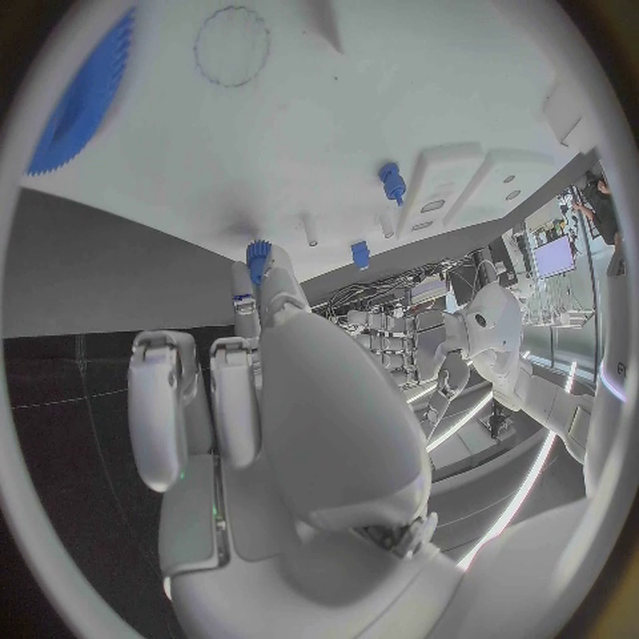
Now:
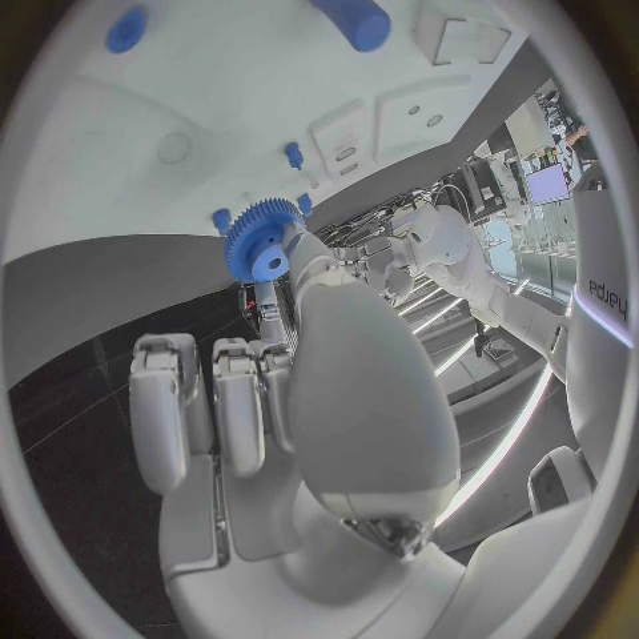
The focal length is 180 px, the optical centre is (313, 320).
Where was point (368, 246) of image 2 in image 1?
[419, 320]
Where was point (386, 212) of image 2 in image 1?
[413, 278]
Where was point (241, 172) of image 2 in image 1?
[315, 175]
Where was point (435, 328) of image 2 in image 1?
[433, 396]
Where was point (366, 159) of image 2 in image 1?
[440, 218]
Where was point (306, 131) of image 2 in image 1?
[417, 156]
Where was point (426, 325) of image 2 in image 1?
[424, 393]
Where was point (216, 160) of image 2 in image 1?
[293, 129]
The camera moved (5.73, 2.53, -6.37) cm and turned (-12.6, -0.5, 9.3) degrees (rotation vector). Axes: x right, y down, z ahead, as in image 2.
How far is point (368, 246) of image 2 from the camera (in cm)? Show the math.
Match in image 1: (419, 320)
Lens distortion: too large to triangulate
Depth by eye ≈ 30.7 cm
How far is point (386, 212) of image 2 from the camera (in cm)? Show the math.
Match in image 1: (413, 278)
Lens distortion: too large to triangulate
Depth by eye ≈ 57.8 cm
